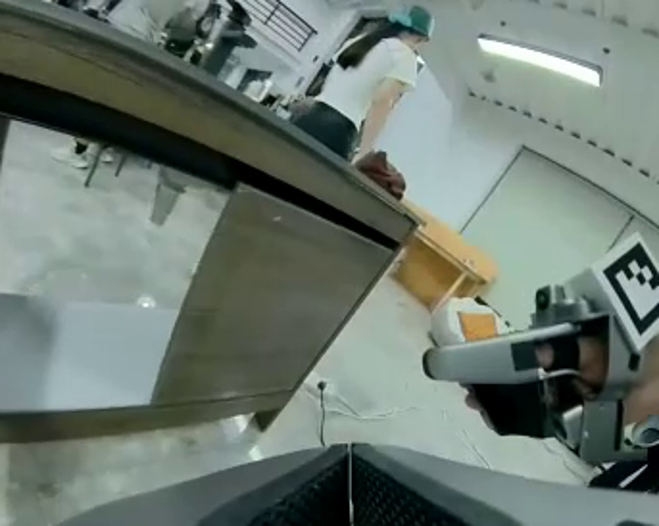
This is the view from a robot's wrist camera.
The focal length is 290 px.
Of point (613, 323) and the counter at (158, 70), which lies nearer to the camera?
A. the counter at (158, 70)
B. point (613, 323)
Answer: B
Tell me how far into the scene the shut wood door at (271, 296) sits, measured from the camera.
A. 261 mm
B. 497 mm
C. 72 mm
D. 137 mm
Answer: B
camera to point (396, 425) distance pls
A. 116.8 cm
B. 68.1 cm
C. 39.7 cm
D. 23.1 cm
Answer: A
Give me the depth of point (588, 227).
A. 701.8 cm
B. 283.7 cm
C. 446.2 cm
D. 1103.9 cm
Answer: B
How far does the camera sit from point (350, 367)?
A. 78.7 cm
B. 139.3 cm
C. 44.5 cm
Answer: B
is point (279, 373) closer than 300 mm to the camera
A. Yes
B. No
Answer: B
